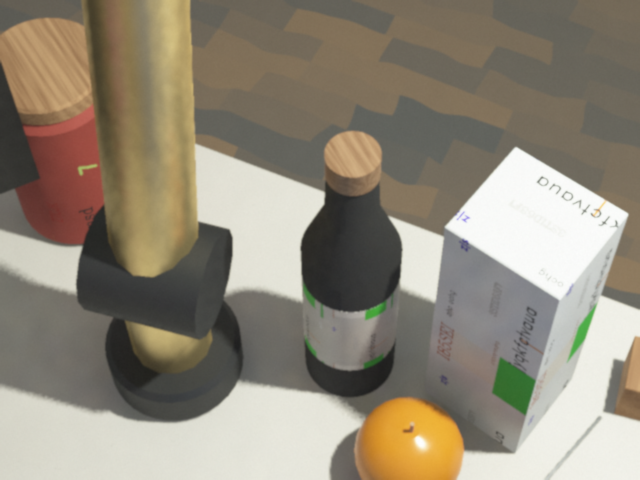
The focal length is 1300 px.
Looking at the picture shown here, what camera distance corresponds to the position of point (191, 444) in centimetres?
84.3

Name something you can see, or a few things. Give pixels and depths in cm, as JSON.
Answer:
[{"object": "bottle", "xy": [351, 274], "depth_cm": 73.5}]

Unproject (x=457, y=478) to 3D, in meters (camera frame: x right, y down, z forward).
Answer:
(0.088, 0.152, 0.829)

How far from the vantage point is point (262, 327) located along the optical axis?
2.916ft

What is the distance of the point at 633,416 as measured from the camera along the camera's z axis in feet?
2.773

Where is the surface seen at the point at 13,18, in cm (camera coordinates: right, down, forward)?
(-50.4, -36.4, 214.1)

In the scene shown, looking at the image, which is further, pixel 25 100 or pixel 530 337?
pixel 25 100

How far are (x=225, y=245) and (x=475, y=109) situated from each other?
131.0cm

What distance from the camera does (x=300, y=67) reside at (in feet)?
6.818

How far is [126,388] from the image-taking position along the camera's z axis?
831 millimetres

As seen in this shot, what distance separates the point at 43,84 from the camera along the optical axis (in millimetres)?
810

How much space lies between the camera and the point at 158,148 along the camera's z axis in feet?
2.191

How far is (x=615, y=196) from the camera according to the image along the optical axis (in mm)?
1938

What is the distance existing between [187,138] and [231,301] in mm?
240

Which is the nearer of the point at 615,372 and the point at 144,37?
the point at 144,37

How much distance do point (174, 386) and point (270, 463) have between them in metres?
0.079

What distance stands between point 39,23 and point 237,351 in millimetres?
247

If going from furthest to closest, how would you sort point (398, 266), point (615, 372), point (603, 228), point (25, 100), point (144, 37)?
point (615, 372) > point (25, 100) > point (398, 266) > point (603, 228) > point (144, 37)
